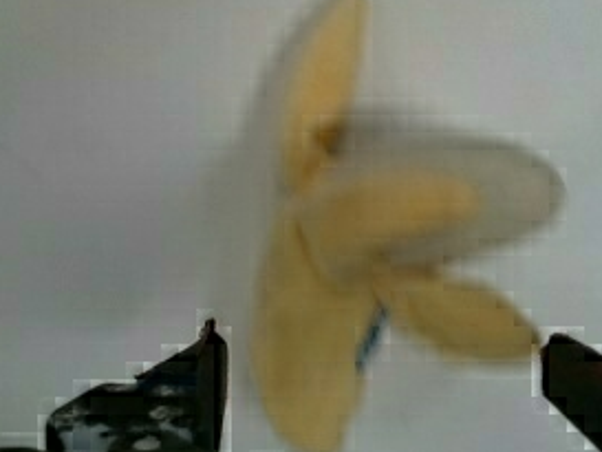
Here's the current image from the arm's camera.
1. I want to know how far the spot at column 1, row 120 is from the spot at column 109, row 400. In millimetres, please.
129mm.
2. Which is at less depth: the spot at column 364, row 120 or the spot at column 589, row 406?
The spot at column 589, row 406.
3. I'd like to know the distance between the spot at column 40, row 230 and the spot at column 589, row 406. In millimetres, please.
157mm.
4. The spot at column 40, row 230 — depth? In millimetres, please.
206mm.
